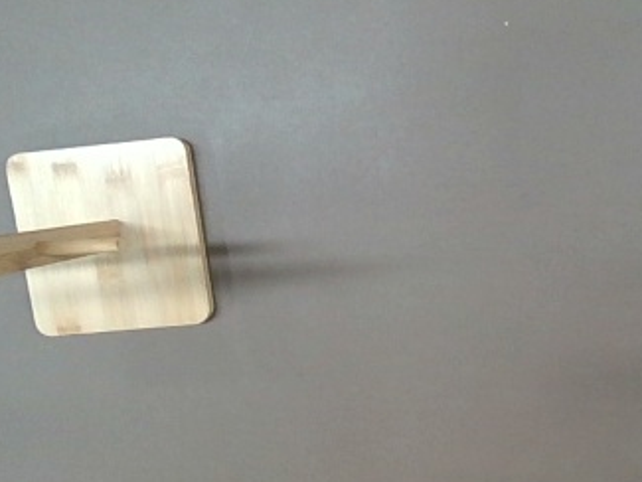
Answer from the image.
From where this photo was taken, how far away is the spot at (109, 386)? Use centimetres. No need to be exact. 72 centimetres
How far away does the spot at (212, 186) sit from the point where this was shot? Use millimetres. 684 millimetres
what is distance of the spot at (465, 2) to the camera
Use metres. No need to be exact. 0.63 metres
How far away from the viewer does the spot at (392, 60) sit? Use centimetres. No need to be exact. 64 centimetres
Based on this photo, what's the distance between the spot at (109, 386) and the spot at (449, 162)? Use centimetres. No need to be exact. 37 centimetres
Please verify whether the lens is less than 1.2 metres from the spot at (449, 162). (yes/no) Yes
